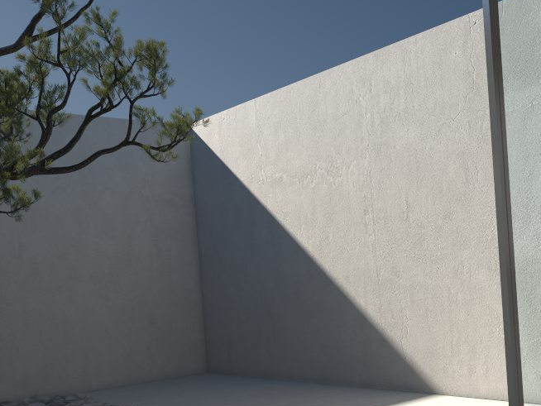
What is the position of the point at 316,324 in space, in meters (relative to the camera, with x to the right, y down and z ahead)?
(0.42, 1.10, 6.59)

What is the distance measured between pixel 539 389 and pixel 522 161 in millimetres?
664

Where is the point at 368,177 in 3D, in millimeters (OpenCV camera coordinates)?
(811, -212, 6079)

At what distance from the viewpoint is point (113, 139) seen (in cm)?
781

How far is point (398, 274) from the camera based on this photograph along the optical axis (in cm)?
578

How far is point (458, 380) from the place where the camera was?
527cm

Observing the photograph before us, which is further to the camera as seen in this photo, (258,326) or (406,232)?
(258,326)

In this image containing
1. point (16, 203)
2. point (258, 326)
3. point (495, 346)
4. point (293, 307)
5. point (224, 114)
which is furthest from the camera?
point (224, 114)

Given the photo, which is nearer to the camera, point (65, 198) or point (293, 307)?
point (293, 307)

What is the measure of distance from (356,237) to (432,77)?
4.78 ft

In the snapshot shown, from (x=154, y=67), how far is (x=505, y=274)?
2.31 m

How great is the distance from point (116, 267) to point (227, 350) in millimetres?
1440

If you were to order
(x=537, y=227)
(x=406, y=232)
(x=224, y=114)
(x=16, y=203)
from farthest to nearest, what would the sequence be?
(x=224, y=114) > (x=406, y=232) > (x=16, y=203) > (x=537, y=227)

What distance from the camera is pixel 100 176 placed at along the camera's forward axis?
767cm

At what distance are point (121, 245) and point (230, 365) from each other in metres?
1.69

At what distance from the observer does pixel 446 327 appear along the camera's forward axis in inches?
212

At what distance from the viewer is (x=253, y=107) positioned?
7.38 m

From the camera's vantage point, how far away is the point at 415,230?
565 cm

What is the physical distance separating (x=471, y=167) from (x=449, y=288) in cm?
90

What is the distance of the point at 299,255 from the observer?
679 cm

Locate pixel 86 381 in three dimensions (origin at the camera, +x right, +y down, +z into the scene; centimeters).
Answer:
(-183, 177, 726)

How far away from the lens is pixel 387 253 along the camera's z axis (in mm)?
5887
